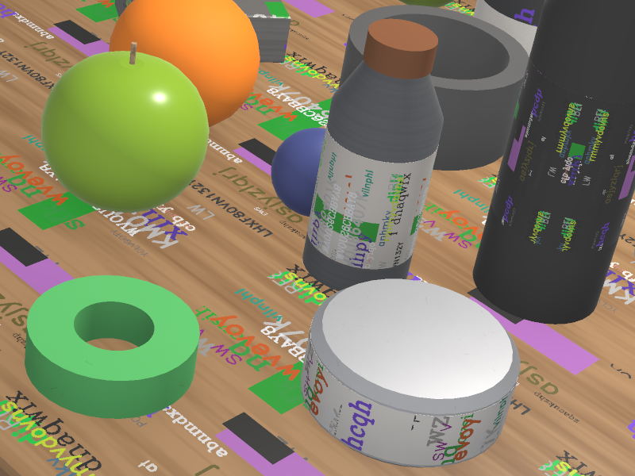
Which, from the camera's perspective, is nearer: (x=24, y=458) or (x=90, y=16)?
(x=24, y=458)

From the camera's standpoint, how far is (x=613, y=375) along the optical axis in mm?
636

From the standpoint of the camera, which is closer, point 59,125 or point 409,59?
point 409,59

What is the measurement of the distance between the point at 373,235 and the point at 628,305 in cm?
13.4

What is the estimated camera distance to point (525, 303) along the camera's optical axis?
656mm

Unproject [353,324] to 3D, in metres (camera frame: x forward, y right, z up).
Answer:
(0.578, 0.014, -0.034)

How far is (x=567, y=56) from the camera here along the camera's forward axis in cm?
59.5

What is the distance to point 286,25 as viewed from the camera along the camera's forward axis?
0.822 meters

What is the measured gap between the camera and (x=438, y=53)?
81.9 cm

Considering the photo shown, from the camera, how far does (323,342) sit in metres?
0.566

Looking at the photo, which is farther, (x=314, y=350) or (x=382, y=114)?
(x=382, y=114)

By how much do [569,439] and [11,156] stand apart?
302 millimetres

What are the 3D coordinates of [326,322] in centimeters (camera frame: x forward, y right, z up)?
(57.6, 0.4, -3.3)

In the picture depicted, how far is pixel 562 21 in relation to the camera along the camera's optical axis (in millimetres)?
594

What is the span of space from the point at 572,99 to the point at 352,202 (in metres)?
0.104

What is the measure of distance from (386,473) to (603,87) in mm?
180

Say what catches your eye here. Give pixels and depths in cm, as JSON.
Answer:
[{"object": "bottle", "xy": [376, 160], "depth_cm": 61.7}]

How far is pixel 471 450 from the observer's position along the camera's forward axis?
1.853 feet
